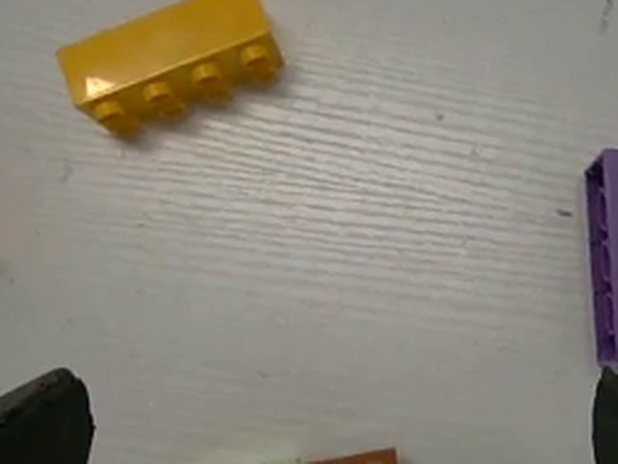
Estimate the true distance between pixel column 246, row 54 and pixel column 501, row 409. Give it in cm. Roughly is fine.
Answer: 14
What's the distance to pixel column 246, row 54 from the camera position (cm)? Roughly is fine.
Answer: 29
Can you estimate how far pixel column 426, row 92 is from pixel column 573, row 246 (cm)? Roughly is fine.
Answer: 7
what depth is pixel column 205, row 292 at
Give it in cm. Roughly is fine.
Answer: 31
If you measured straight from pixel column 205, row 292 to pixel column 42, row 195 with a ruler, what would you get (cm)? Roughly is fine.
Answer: 6
